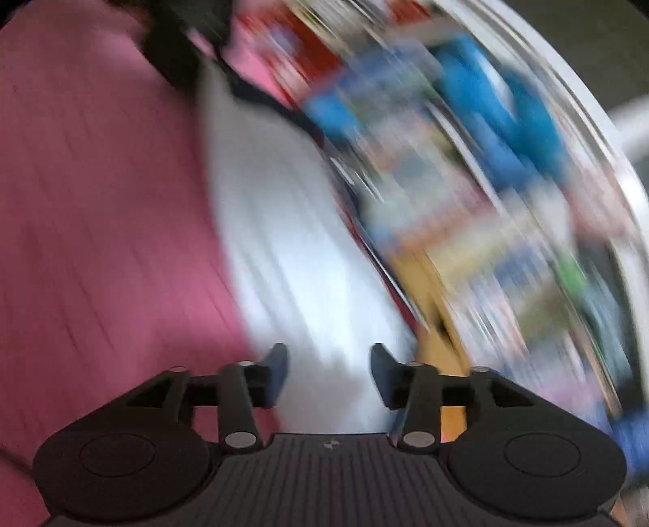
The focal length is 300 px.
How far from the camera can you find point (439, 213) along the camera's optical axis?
1.529 ft

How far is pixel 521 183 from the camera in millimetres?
417

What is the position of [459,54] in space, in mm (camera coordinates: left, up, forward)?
(-225, 395, 389)

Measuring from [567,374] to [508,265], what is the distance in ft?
0.70

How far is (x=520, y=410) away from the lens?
0.06 meters

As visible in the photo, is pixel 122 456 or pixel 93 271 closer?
pixel 122 456

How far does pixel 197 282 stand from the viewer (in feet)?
0.59

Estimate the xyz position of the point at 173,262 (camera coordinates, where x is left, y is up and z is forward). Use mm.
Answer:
(97, 11, 170)

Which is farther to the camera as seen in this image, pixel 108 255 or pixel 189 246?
pixel 189 246

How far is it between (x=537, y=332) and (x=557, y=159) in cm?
29.3

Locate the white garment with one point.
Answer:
[291,251]

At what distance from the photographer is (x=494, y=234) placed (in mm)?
457

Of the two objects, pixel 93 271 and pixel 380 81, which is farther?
pixel 380 81

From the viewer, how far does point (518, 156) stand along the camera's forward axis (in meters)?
0.41

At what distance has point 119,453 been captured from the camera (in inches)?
1.68

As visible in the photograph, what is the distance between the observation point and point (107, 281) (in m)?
0.13

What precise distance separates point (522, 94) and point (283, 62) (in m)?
0.46

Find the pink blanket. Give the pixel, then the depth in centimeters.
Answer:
[89,202], 12.8 centimeters

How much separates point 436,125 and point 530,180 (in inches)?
7.24
